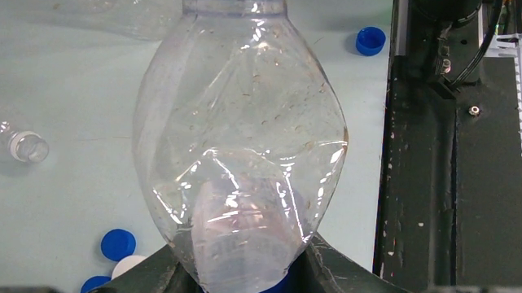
> Is the bottle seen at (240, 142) supposed to come closer to the camera or go farther from the camera to get to the round blue plastic cap seen at (370, 42)?
Farther.
> Would a person carrying the round blue plastic cap seen at (370, 42) over to the bottle have to move it toward the right or the left side of the photo?
Left.
> Is the round blue plastic cap seen at (370, 42) narrower than a width of 50 millimeters? Return a boolean.
True
> Judging by the image, which way, down or up, should the bottle go to reach the round blue plastic cap seen at (370, 42)?
Up.
